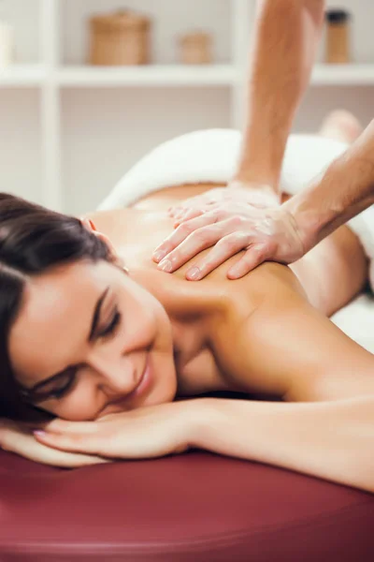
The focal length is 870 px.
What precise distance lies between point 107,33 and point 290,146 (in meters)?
1.74

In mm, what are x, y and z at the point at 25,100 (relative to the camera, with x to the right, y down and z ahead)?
(-762, -850, 4090)

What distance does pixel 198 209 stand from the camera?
174cm

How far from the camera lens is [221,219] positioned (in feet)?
5.43

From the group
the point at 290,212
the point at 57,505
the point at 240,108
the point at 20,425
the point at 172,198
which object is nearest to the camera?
the point at 57,505

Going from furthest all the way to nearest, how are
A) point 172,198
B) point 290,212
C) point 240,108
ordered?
point 240,108
point 172,198
point 290,212

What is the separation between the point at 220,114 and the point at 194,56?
1.38 feet

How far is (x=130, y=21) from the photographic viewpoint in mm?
3742

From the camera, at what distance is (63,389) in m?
1.27

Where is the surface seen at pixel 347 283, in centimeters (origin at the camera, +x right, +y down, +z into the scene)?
(38, 1, 207)

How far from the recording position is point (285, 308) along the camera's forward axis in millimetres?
1420

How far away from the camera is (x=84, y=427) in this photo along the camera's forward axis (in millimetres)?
1277

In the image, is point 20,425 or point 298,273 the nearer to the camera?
point 20,425

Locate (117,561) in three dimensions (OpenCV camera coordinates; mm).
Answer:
(-81, 327, 1010)

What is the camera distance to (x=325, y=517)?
3.55 feet

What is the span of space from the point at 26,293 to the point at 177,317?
0.39 m

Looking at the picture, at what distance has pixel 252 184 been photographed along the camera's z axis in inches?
79.4

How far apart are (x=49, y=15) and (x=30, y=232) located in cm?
259

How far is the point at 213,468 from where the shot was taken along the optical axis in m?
1.18

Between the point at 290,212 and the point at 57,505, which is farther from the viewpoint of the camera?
the point at 290,212

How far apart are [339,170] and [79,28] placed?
8.78ft

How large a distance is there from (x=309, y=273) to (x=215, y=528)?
95 centimetres
